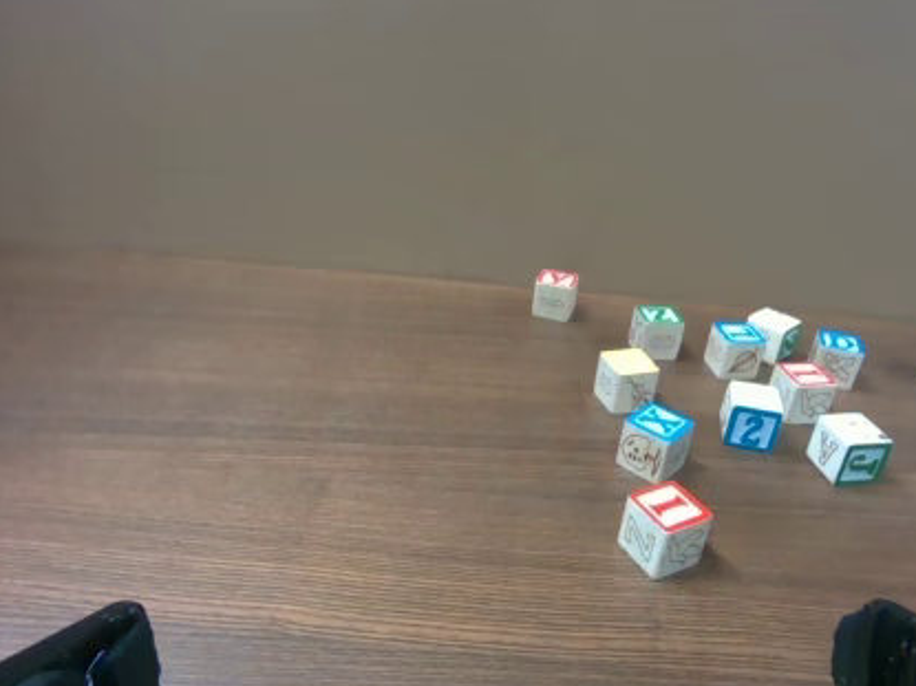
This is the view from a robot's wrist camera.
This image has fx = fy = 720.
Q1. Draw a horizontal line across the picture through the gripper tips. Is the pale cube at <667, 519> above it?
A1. Yes.

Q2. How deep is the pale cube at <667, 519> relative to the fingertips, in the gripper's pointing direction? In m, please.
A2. About 0.199 meters along the axis.

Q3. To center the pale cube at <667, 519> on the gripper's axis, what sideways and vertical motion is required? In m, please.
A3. It's 0.074 meters right and 0.128 meters down.

